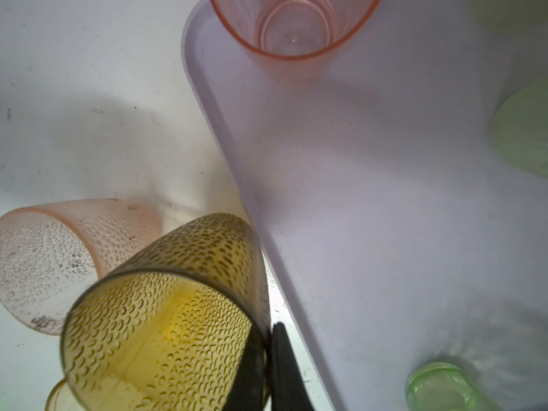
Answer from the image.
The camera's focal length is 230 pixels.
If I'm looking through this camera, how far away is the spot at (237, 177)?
18.1 centimetres
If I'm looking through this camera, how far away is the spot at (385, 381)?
20.7 centimetres
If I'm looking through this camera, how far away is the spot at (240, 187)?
18.2 centimetres
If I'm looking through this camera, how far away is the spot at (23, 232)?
14.0 centimetres
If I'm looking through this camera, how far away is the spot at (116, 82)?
17.6 centimetres
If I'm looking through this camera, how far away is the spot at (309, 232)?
18.5 centimetres
